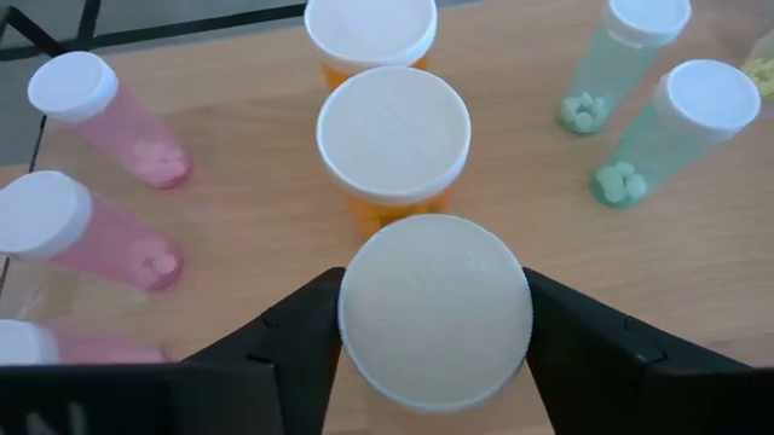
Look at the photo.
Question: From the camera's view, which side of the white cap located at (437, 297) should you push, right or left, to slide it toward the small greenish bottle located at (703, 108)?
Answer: Left.

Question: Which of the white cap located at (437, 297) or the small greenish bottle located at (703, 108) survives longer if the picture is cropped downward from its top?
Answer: The white cap.

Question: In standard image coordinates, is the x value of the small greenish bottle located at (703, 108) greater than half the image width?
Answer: Yes.

